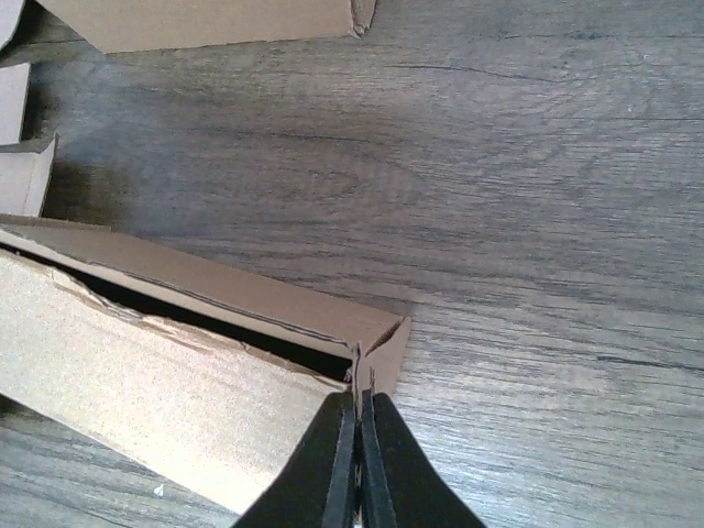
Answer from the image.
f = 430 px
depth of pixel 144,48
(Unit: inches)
10.9 inches.

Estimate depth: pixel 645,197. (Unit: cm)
19.3 centimetres.

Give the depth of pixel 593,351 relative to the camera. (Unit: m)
0.188 metres.

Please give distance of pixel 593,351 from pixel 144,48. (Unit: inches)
12.3 inches.

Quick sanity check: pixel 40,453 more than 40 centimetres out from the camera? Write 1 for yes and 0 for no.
0

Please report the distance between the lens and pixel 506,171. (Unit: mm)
211 millimetres.

